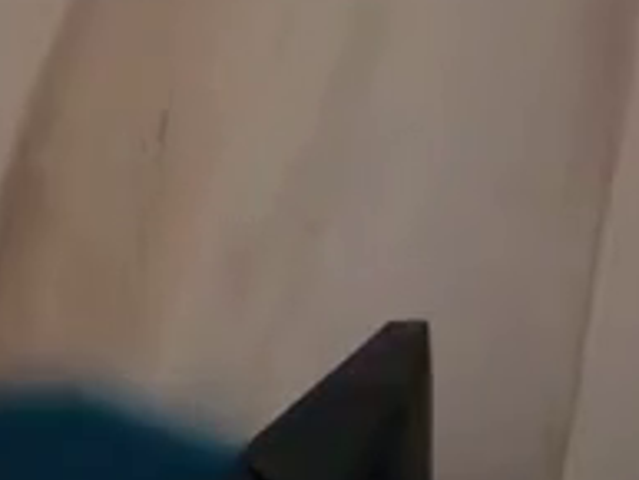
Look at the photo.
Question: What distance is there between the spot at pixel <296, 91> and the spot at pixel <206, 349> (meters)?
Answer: Looks like 0.065 m.

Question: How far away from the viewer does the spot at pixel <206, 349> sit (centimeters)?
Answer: The spot at pixel <206, 349> sits about 24.1 cm away.

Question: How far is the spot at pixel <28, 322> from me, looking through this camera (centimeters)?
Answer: That's 24.5 cm.

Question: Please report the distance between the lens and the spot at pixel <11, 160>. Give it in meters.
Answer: Around 0.256 m.

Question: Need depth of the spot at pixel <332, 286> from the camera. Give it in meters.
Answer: The camera is 0.244 m from the spot at pixel <332, 286>.

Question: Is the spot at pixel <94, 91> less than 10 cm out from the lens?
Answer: nope

